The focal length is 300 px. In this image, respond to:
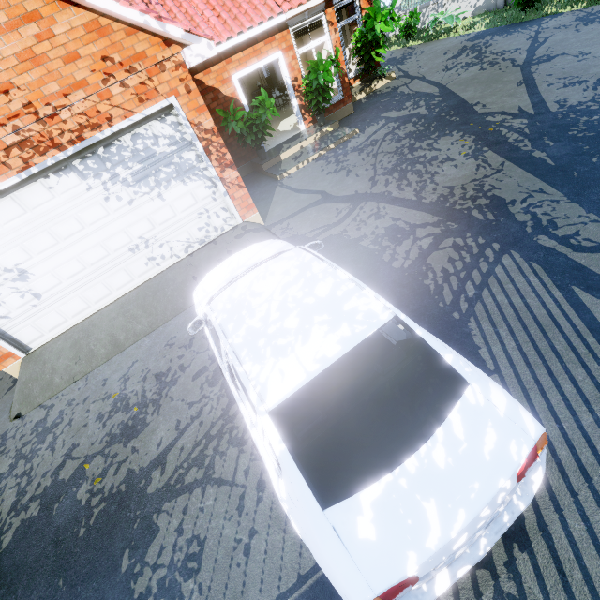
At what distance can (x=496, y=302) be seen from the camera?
3.54 m

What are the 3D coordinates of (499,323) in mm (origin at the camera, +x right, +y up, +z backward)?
(2218, -266, -3340)

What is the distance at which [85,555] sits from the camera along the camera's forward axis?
3137 millimetres

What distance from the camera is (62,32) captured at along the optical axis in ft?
13.9

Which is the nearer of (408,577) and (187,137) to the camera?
(408,577)

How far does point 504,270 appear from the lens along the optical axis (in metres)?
3.82

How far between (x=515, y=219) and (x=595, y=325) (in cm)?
201

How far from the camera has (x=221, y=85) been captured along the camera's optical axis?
8.69m

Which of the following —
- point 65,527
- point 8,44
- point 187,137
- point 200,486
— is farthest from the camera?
point 187,137

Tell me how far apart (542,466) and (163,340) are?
5204 mm

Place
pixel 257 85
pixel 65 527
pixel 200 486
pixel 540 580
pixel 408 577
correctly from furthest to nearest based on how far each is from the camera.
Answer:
pixel 257 85 > pixel 65 527 > pixel 200 486 > pixel 540 580 > pixel 408 577

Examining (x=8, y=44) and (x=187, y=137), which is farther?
(x=187, y=137)

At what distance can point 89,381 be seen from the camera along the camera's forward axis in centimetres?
521

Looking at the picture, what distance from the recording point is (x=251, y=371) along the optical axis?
223 cm

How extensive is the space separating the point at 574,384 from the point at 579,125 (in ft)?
18.1

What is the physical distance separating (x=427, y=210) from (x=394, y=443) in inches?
178

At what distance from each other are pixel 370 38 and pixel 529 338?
39.1ft

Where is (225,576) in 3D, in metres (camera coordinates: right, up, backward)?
(-0.65, -2.39, -2.60)

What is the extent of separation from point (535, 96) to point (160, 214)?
8.78 m

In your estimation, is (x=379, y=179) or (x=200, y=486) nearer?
(x=200, y=486)

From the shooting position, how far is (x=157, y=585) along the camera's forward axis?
2723mm

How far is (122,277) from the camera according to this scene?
6.24 m

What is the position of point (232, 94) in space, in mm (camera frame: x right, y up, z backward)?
(-1993, 6120, -8922)
